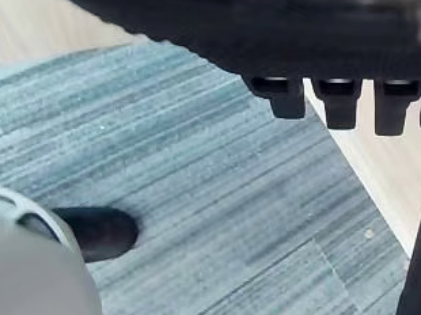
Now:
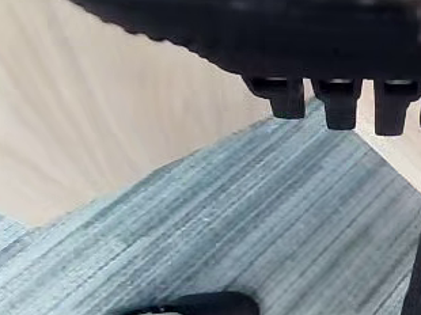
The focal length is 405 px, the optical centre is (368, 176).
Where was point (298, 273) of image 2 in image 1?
[193, 210]
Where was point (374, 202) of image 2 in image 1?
[297, 157]
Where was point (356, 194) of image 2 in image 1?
[280, 144]
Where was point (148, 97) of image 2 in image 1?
out of view
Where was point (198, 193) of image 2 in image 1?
[102, 96]
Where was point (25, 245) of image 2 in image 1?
out of view
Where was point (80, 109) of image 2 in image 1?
out of view
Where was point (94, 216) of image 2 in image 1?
out of view
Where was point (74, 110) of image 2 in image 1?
out of view
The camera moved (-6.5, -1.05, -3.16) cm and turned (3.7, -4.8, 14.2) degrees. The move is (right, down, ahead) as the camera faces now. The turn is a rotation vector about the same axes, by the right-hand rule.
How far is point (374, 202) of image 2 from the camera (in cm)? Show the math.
Match in image 1: (297, 157)
Lens distortion: small
Corrected for the turn = (297, 157) rotated by (-3.7, 4.8, -14.2) degrees = (332, 197)
Disparity in x = 332 - 374 = -42 px
Pixels from centre = 332 - 368 = -36 px
Depth = (focal length * move right - pixels from centre * move ahead) / disparity = (405 * (-6.5) - (-36) * (-3.16)) / (-42) = (-2632.5 - 113.76) / (-42) = -2746.26 / (-42) = 65.4 cm
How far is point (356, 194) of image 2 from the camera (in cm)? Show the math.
Match in image 1: (280, 144)
Lens distortion: small
Corrected for the turn = (280, 144) rotated by (-3.7, 4.8, -14.2) degrees = (313, 188)
Disparity in x = 313 - 356 = -43 px
Pixels from centre = 313 - 368 = -55 px
Depth = (focal length * move right - pixels from centre * move ahead) / disparity = (405 * (-6.5) - (-55) * (-3.16)) / (-43) = (-2632.5 - 173.8) / (-43) = -2806.3 / (-43) = 65.3 cm
